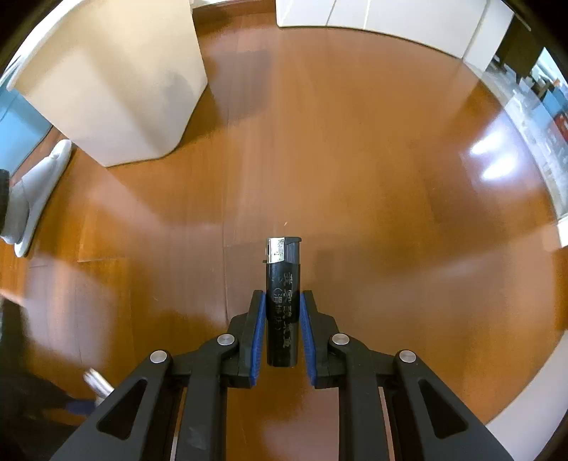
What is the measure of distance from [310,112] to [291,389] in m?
0.33

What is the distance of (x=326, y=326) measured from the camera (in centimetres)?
8.6

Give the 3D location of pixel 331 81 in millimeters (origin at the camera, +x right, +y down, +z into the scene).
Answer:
(81, -268, 287)

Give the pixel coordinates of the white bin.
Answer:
(117, 82)

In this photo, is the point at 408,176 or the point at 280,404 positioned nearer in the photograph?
the point at 280,404

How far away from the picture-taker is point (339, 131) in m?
0.25

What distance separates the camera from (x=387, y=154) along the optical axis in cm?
24.2

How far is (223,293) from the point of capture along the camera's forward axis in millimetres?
200

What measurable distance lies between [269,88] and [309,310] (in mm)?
327

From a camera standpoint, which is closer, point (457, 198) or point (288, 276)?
point (288, 276)

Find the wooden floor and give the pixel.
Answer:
(373, 177)

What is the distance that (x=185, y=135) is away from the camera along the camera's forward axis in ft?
0.84

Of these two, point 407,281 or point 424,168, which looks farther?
point 424,168

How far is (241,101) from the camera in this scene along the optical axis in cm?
27.2

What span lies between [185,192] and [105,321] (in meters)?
0.19

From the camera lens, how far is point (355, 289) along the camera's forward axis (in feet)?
0.65

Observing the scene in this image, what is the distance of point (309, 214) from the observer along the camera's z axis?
0.22 m

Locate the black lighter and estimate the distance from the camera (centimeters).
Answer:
[282,294], 11.3 centimeters

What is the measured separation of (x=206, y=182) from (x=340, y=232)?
0.16m

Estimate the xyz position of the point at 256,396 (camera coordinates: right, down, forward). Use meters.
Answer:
(-0.026, 0.149, 0.173)
